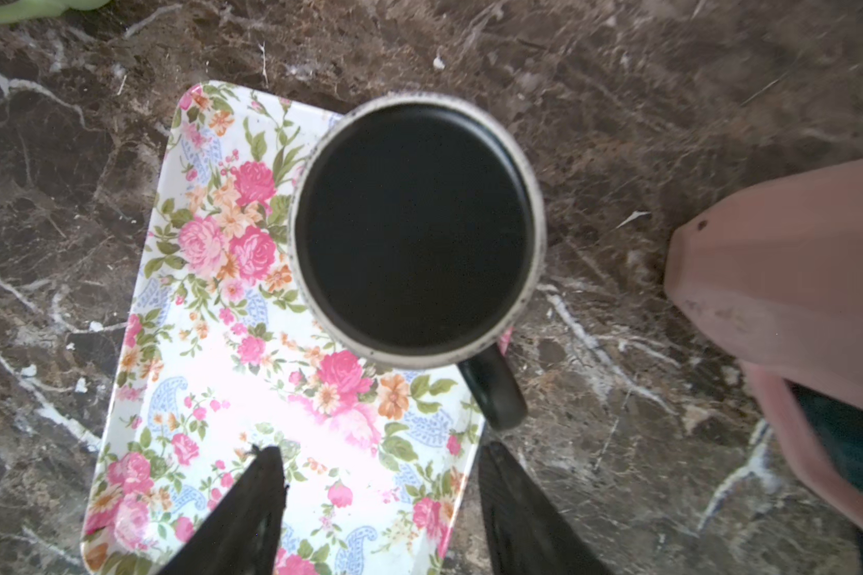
Question: how wide would u say the mug is
Answer: 7.7 centimetres

